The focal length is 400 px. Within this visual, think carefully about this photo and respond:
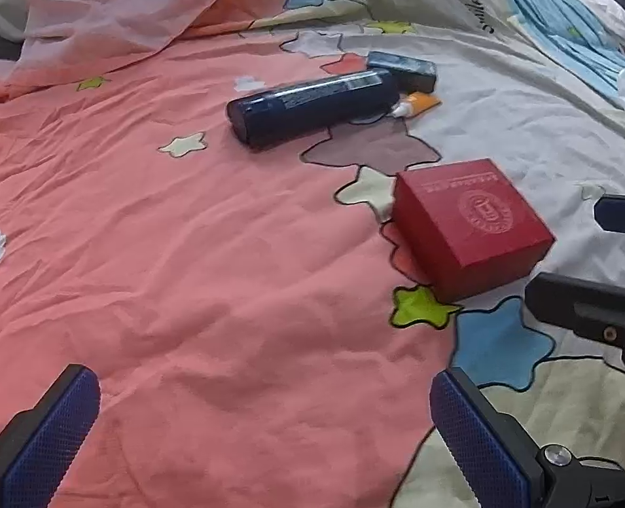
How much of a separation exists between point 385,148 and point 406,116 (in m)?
0.052

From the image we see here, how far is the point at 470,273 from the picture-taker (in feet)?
0.597

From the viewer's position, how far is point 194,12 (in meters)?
0.372

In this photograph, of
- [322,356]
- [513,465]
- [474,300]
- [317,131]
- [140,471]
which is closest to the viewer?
[513,465]

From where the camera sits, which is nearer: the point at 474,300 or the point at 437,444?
the point at 437,444

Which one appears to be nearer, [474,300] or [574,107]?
[474,300]

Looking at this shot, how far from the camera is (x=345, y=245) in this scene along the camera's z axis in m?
0.217

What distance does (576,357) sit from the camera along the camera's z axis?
7.34 inches

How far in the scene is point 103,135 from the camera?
0.887 feet

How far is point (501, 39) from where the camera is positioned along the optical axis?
478mm

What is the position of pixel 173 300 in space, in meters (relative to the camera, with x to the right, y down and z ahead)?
(-0.067, 0.023, 0.185)

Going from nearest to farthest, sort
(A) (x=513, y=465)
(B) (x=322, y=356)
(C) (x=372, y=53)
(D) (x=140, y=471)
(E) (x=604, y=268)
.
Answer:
(A) (x=513, y=465)
(D) (x=140, y=471)
(B) (x=322, y=356)
(E) (x=604, y=268)
(C) (x=372, y=53)

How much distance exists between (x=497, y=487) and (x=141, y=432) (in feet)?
0.459

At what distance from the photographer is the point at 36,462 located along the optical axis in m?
0.063

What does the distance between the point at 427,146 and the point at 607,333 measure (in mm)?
211

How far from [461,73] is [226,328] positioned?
0.356 metres

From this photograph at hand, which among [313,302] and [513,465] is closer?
[513,465]

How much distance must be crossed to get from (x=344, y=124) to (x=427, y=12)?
297 mm

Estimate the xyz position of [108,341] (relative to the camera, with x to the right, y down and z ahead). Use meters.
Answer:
(-0.096, 0.042, 0.170)

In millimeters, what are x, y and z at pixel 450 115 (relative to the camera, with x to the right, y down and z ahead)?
(120, -117, 317)

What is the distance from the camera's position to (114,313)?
179 millimetres

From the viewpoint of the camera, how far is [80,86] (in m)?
0.327

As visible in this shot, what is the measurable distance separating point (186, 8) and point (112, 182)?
0.256m
